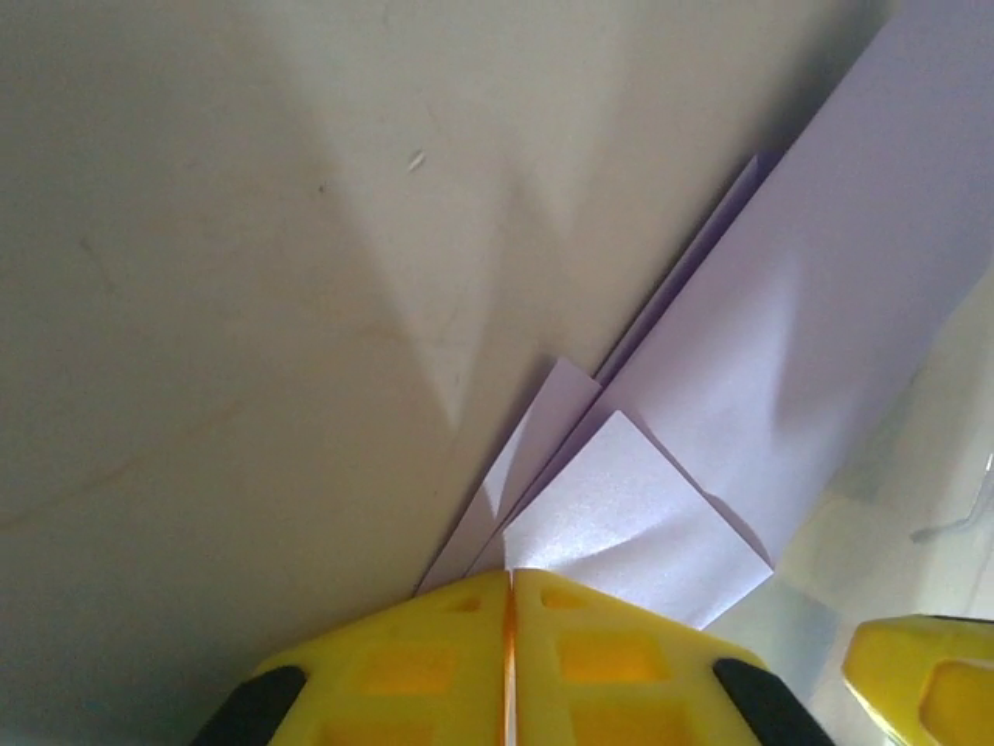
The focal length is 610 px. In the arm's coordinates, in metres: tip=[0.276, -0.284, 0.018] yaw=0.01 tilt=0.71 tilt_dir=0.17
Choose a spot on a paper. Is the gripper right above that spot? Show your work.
Paper: pixel (567, 392)
Where the gripper would land: (504, 596)
Offset right in the picture ≈ 0.011 m
Offset up in the picture ≈ 0.031 m
Picture right, in the arm's axes = (cos(yaw), sin(yaw)) = (cos(0.01), sin(0.01)) = (1.000, 0.010)
Picture up, in the arm's axes = (-sin(yaw), cos(yaw)) = (-0.010, 1.000)
Move = offset right × picture right + offset up × picture up = 0.011 × (1.000, 0.010) + 0.031 × (-0.010, 1.000) = (0.011, 0.031) m
Target = tip + move = (0.276, -0.284) + (0.011, 0.031) = (0.287, -0.253) m
Length of the move = √(0.011² + 0.031²) = 0.033 m
Lined up (within 0.02 m)? 0.033 ≥ 0.02, so no
